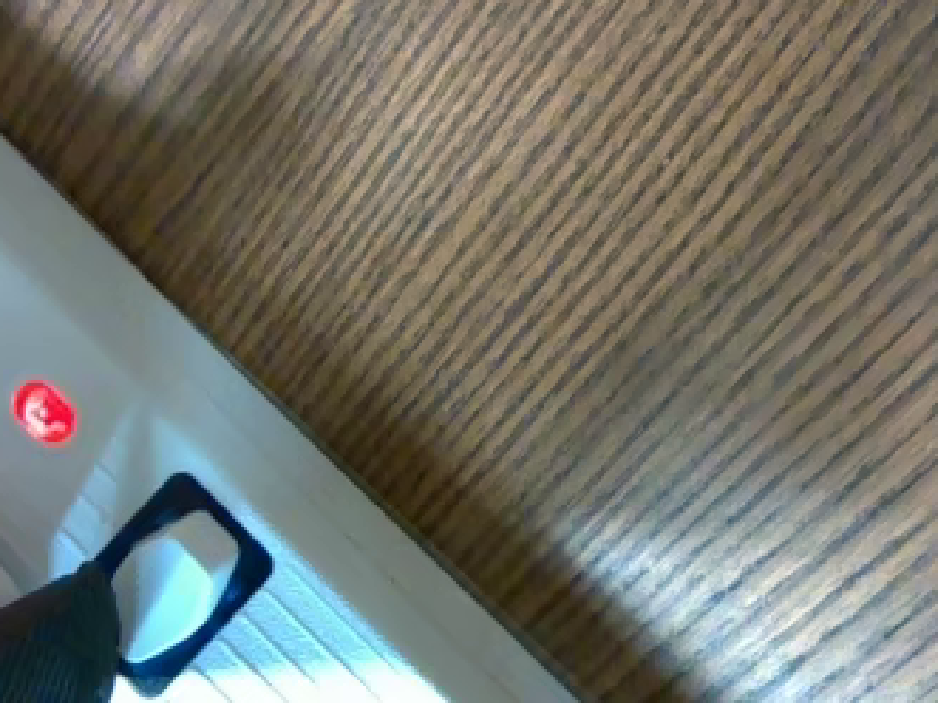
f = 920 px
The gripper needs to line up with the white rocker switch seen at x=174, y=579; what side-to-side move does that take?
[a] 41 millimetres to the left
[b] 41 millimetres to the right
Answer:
[a] 41 millimetres to the left
